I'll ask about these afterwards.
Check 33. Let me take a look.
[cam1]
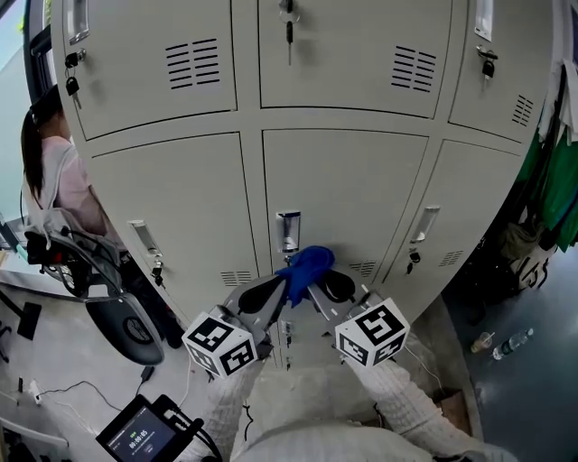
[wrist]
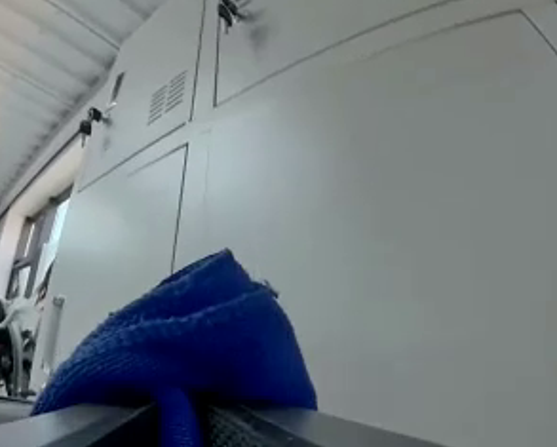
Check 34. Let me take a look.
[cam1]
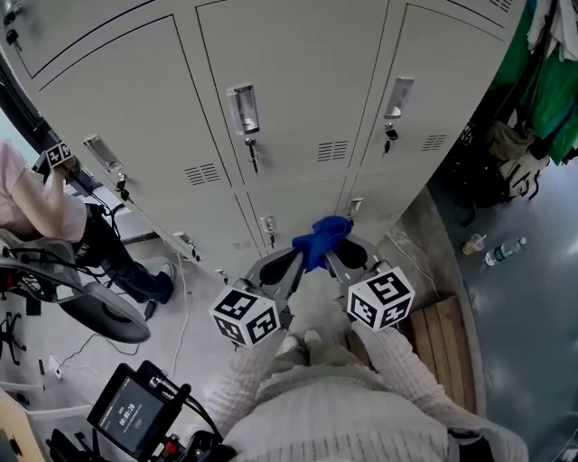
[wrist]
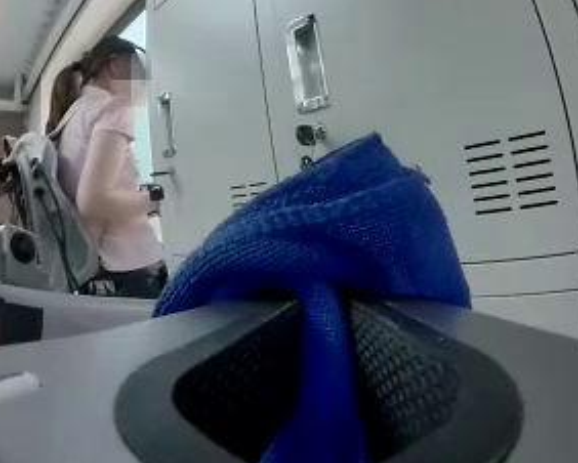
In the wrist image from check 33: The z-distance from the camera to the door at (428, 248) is 14.5 centimeters.
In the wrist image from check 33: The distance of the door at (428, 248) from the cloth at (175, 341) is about 12.6 centimeters.
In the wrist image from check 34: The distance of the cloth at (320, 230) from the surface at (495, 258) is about 21.0 centimeters.
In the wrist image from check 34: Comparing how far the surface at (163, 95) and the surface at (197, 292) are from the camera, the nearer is the surface at (197, 292).
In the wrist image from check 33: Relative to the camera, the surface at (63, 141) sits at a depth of 191.9 centimeters.
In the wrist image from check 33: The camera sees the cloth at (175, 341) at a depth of 8.7 centimeters.
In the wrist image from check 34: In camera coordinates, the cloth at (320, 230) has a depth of 9.9 centimeters.
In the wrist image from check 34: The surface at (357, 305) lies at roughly 10.4 centimeters from the camera.
